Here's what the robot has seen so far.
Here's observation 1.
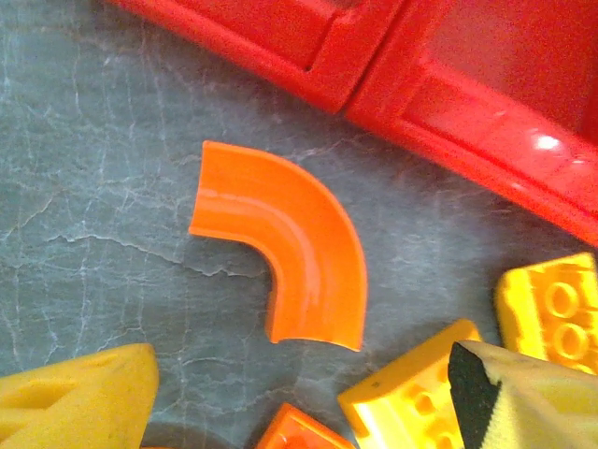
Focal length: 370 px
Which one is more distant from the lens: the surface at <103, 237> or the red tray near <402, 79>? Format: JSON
{"answer": "surface at <103, 237>"}
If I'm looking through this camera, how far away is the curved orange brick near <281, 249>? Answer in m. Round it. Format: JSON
{"answer_m": 0.13}
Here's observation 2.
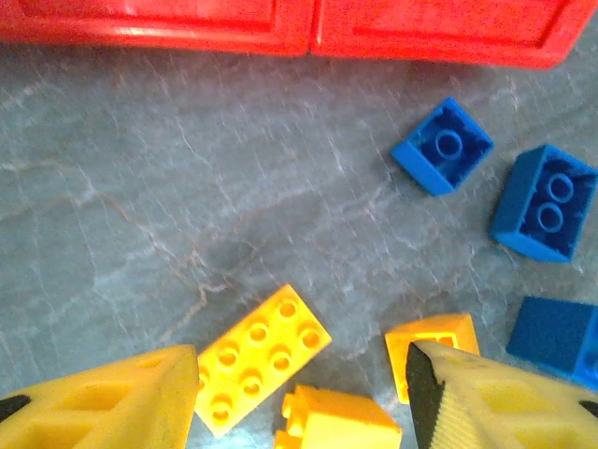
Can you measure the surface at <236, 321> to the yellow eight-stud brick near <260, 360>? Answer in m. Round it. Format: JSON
{"answer_m": 0.02}
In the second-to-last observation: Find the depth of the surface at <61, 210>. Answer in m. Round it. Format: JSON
{"answer_m": 0.13}
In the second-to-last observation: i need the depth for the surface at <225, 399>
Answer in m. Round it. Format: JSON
{"answer_m": 0.13}
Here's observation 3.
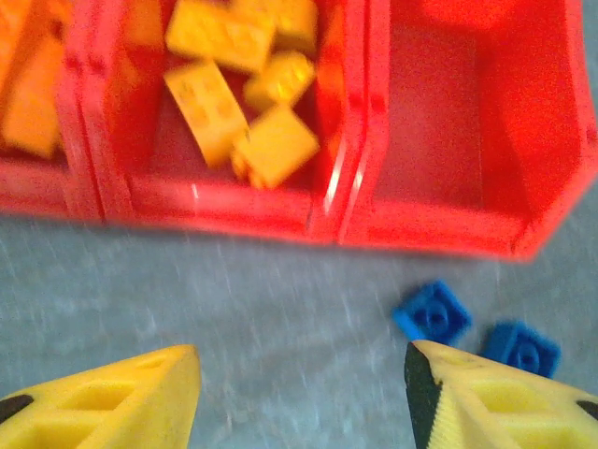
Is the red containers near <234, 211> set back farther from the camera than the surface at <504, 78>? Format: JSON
{"answer": false}
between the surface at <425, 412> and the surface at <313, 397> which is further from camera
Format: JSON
{"answer": "surface at <313, 397>"}
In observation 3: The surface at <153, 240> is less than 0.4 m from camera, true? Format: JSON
{"answer": true}
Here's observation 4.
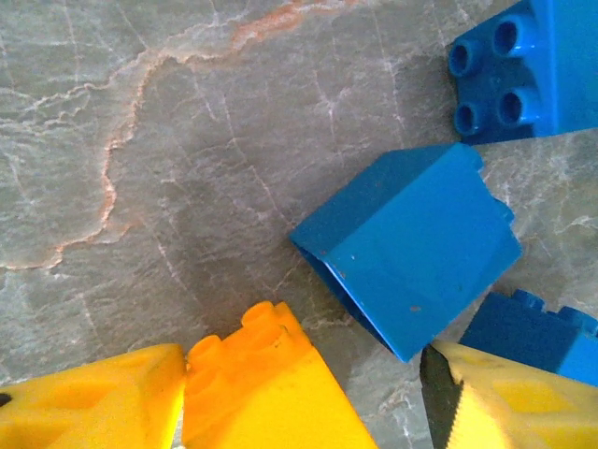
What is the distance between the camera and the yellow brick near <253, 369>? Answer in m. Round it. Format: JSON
{"answer_m": 0.07}
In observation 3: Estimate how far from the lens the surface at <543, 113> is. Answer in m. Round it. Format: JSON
{"answer_m": 0.21}
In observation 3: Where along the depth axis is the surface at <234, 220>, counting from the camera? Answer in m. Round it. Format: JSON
{"answer_m": 0.19}
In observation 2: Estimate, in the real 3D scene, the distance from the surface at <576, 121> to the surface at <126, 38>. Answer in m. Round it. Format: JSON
{"answer_m": 0.23}
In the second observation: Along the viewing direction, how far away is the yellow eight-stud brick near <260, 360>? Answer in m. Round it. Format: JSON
{"answer_m": 0.16}
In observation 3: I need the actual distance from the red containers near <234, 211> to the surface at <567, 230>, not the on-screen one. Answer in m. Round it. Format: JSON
{"answer_m": 0.24}
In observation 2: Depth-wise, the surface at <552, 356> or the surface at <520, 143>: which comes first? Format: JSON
{"answer": "surface at <552, 356>"}
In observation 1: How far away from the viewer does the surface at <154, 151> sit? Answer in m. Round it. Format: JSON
{"answer_m": 0.14}
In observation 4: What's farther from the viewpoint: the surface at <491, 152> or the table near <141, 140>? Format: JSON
{"answer": "surface at <491, 152>"}
